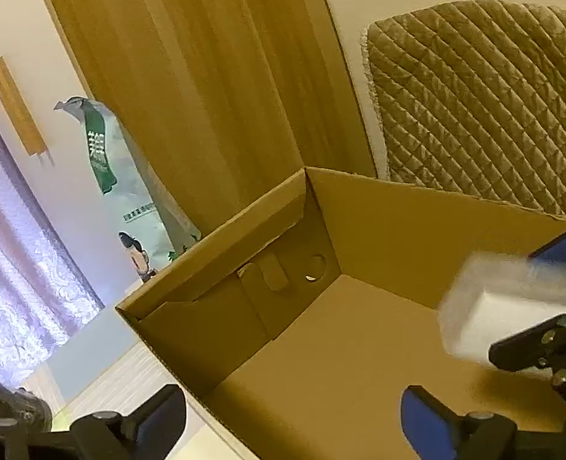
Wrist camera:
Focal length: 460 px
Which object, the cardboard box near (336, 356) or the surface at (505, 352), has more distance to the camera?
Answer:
The cardboard box near (336, 356)
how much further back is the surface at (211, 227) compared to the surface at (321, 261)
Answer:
10.2in
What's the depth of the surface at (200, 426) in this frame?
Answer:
14.4in
